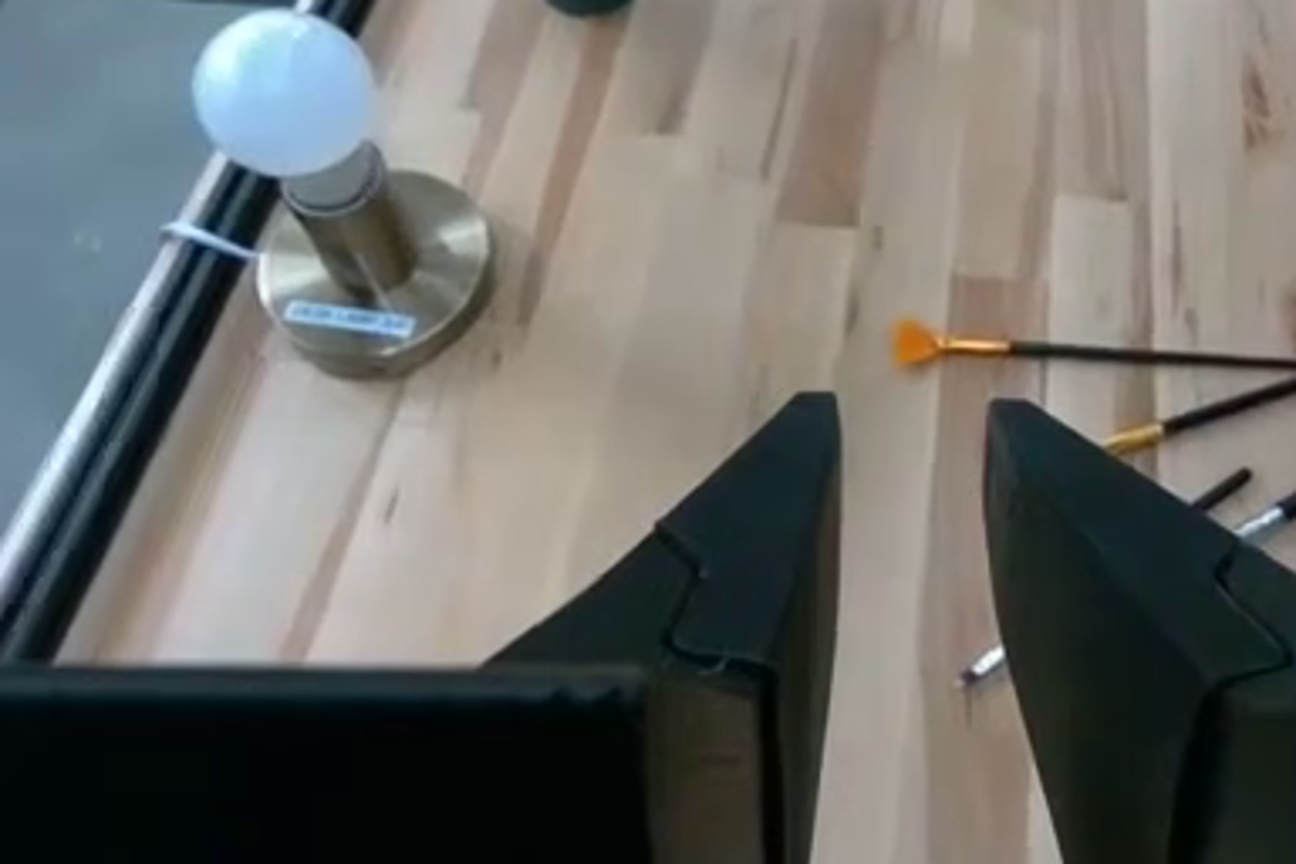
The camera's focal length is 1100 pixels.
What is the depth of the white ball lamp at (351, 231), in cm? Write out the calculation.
True span ≈ 15.1 cm
Opposite edges: (213, 40), (437, 349)
Span in the image = √((437 - 213)² + (349 - 40)²) = 382 px
Depth = focal length · true span / span in the image = 1100 · 15.1 / 382 = 43.5 cm
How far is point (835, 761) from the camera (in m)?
0.377
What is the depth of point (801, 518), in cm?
7.9
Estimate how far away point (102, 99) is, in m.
1.710
